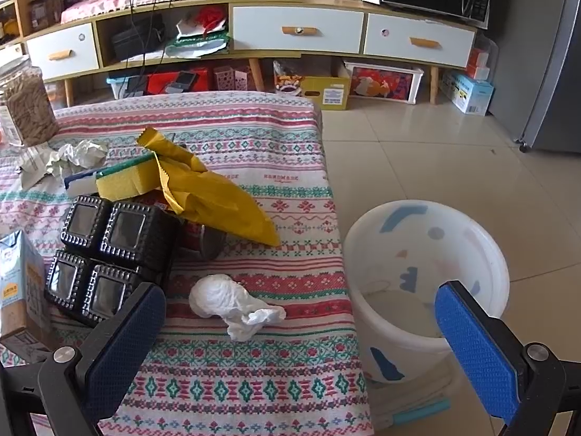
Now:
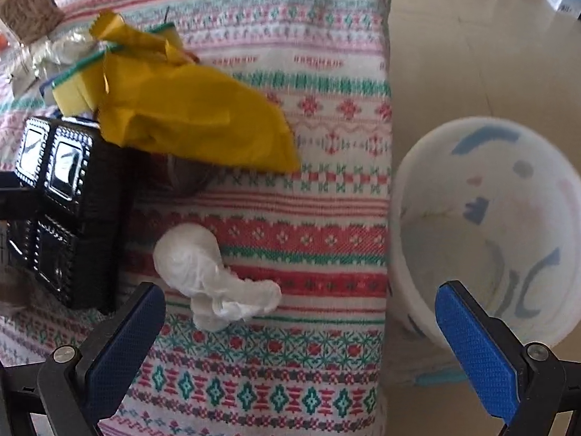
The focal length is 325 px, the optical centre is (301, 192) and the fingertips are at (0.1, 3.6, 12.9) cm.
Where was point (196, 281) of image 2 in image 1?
[231, 300]
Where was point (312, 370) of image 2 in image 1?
[314, 366]
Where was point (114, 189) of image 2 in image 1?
[163, 248]
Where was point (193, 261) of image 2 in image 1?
[228, 288]
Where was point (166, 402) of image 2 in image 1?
[204, 408]
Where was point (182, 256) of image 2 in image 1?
[220, 286]
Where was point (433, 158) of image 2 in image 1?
[367, 235]
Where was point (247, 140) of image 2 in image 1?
[248, 222]
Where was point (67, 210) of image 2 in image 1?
[129, 258]
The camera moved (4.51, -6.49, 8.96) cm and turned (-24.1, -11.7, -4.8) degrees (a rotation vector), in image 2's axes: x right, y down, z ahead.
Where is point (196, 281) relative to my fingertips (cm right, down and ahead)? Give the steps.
Match in image 1: (231, 300)
Lens distortion: small
With the camera's turn undone = (231, 300) rotated by (24.1, 11.7, 4.8) degrees = (298, 155)
Parallax in y = 155 - 281 = -126 px
Pixels from centre = 155 - 192 = -37 px
Depth = (focal length * move down - pixels from centre * move ahead) / parallax = (325 * (-6.49) - (-37) * 8.96) / (-126) = (-2109.25 - (-331.52)) / (-126) = -1777.73 / (-126) = 14.1 cm
Right of the camera ≈ -4.9 cm
Down from the camera ≈ 4.1 cm
Offset = (right, down, depth) - fingertips = (-4.9, 4.1, 14.1) - (0.1, 3.6, 12.9) = (-5.0, 0.5, 1.2) cm
Would closing now pinch that exact spot? maybe
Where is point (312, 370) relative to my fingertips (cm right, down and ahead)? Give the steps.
Match in image 1: (314, 366)
Lens distortion: noticeable, but triangulation still works here
With the camera's turn undone = (314, 366) rotated by (24.1, 11.7, 4.8) degrees = (369, 220)
Parallax in y = 220 - 370 = -150 px
Pixels from centre = 220 - 192 = 28 px
Depth = (focal length * move down - pixels from centre * move ahead) / parallax = (325 * (-6.49) - 28 * 8.96) / (-150) = (-2109.25 - 250.88) / (-150) = -2360.13 / (-150) = 15.7 cm
Right of the camera ≈ 0.6 cm
Down from the camera ≈ 9.7 cm
Offset = (right, down, depth) - fingertips = (0.6, 9.7, 15.7) - (0.1, 3.6, 12.9) = (0.5, 6.1, 2.8) cm
Would closing now pinch that exact spot? no
